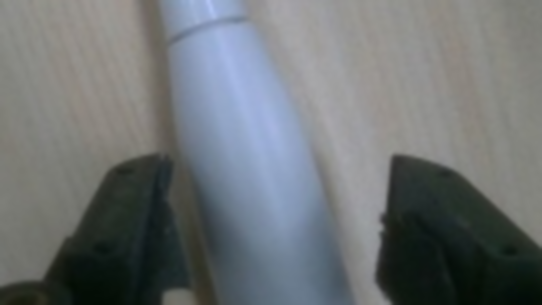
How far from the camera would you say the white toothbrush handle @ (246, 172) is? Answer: Maybe 0.107 metres.
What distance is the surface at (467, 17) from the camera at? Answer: 0.137 metres or so.
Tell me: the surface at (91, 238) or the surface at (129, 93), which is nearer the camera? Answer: The closer one is the surface at (91, 238).
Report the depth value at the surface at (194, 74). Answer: The camera is 0.109 metres from the surface at (194, 74).
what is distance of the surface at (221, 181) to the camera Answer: 0.108 metres, roughly.
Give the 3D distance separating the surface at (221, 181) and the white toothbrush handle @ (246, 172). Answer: Around 0.005 metres, point to point.
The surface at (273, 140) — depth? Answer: Its depth is about 0.107 metres.
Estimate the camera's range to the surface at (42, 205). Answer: Approximately 0.119 metres.
